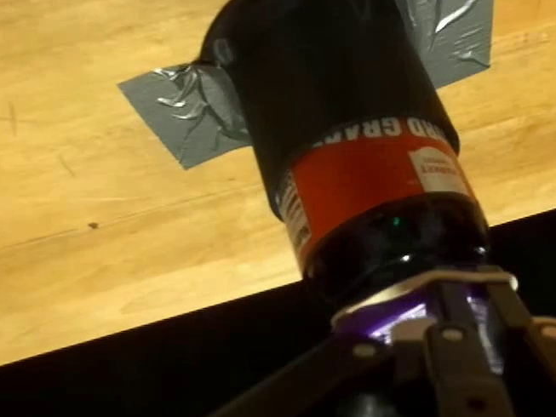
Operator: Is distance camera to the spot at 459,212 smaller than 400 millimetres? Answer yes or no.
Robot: Yes.
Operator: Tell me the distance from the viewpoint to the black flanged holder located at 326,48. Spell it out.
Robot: Two hundred twenty-six millimetres.
